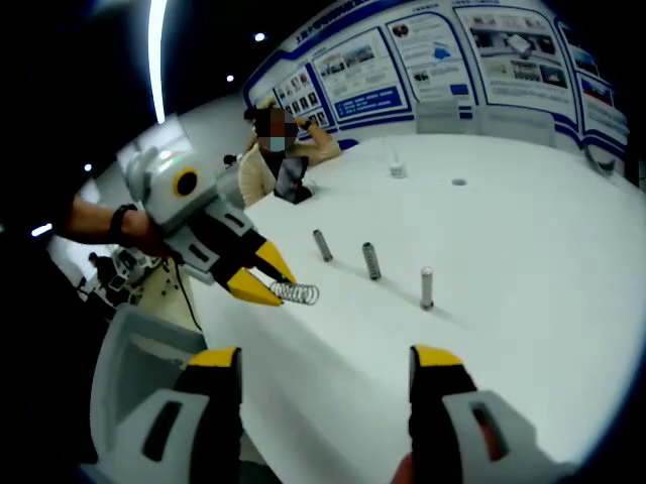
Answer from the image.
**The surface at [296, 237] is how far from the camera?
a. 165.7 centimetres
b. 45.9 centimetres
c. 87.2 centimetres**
b

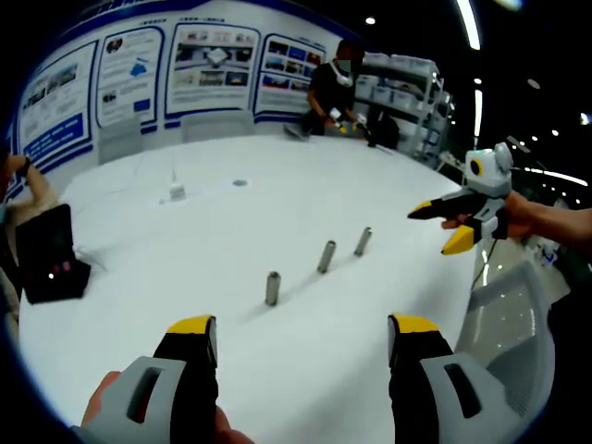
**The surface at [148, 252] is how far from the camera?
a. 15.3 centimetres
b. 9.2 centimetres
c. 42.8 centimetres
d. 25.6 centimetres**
d

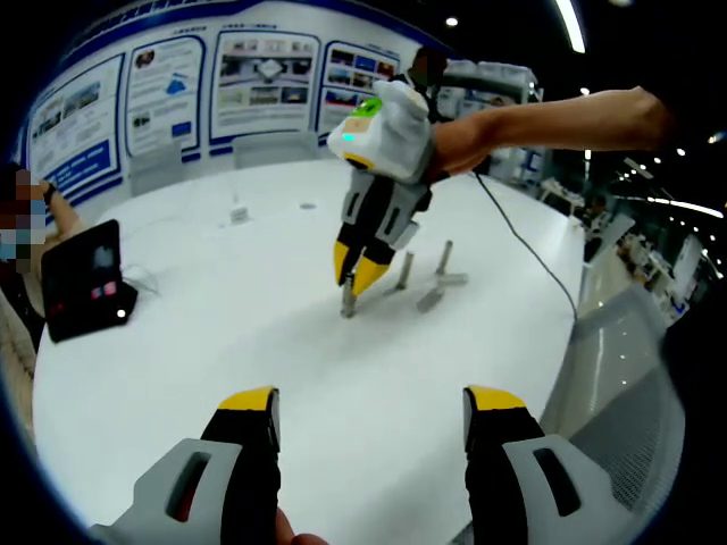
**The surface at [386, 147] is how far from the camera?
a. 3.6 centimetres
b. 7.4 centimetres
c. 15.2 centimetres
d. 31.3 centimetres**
c

